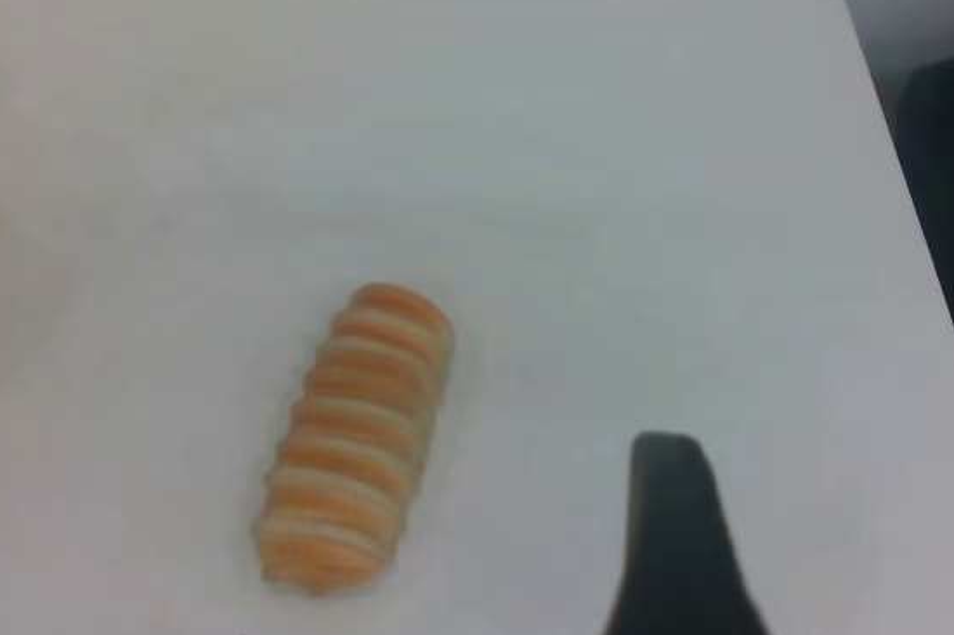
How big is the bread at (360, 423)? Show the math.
Actual span ≈ 14.1 cm
Endpoints: (307, 590), (403, 291)
Span in the image = √((403 − 307)² + (590 − 291)²) = 314 px
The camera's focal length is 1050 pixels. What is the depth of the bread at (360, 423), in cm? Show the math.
Depth = focal length × actual span / span in the image = 1050 × 14.1 / 314 = 47.1 cm
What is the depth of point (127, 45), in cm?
63.1
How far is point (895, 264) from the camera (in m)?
0.58
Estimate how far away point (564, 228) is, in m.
0.58
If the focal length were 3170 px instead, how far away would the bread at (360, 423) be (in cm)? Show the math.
Depth = focal length × actual span / span in the image = 3170 × 14.1 / 314 = 142.3 cm
